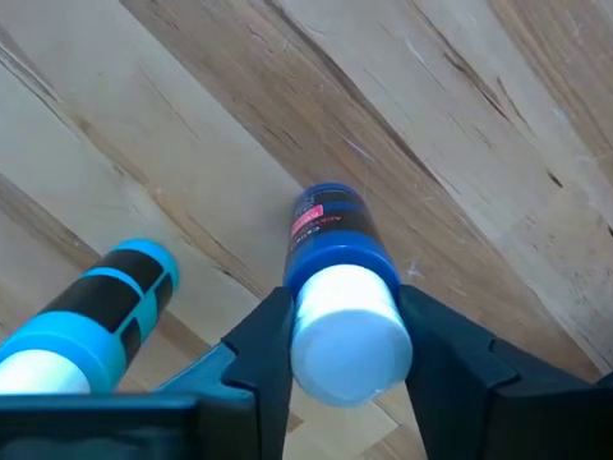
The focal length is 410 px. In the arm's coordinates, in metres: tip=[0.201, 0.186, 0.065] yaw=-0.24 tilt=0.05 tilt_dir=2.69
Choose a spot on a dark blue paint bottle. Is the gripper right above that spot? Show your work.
Dark blue paint bottle: pixel (328, 237)
Going straight down, the gripper lands at: (350, 300)
Offset right in the image ≈ -0.007 m
Offset up in the image ≈ 0.015 m
Image right, in the arm's axes = (cos(yaw), sin(yaw)) = (cos(-0.24), sin(-0.24)) = (0.971, -0.238)
Image up, in the arm's axes = (-sin(yaw), cos(yaw)) = (0.238, 0.971)
Move = offset right × image right + offset up × image up = -0.007 × (0.971, -0.238) + 0.015 × (0.238, 0.971) = (-0.003, 0.016) m
Target = tip + move = (0.201, 0.186) + (-0.003, 0.016) = (0.198, 0.202) m
Length of the move = √((-0.003)² + 0.016²) = 0.016 m
Lined up (within 0.02 m)? 0.016 < 0.02, so yes
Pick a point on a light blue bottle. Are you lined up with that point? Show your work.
Light blue bottle: pixel (104, 313)
Going straight down, the gripper lands at: (350, 300)
Offset right in the image ≈ -0.077 m
Offset up in the image ≈ -0.015 m
Image right, in the arm's axes = (cos(yaw), sin(yaw)) = (cos(-0.24), sin(-0.24)) = (0.971, -0.238)
Image up, in the arm's axes = (-sin(yaw), cos(yaw)) = (0.238, 0.971)
Move = offset right × image right + offset up × image up = -0.077 × (0.971, -0.238) + (-0.015) × (0.238, 0.971) = (-0.078, 0.004) m
Target = tip + move = (0.201, 0.186) + (-0.078, 0.004) = (0.123, 0.190) m
Length of the move = √((-0.078)² + 0.004²) = 0.078 m
Lined up (within 0.02 m)? 0.078 ≥ 0.02, so no
